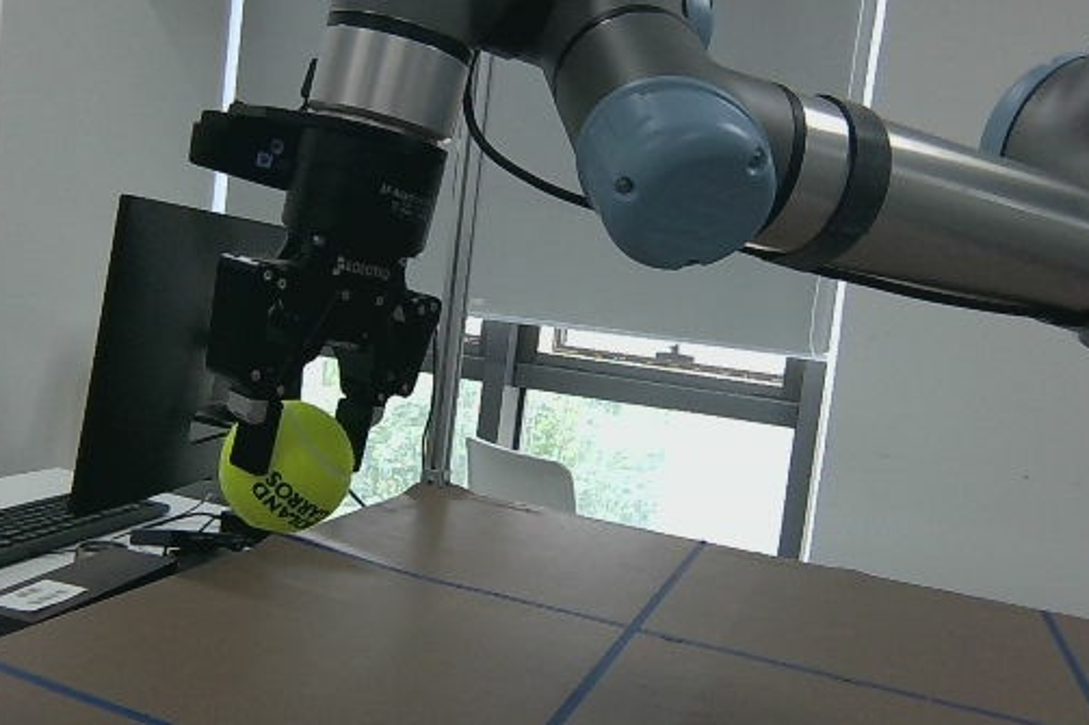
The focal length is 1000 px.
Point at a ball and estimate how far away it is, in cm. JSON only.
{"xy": [302, 490], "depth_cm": 50.2}
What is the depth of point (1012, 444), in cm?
220.1
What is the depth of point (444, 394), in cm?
144.5
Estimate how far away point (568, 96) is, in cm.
47.5
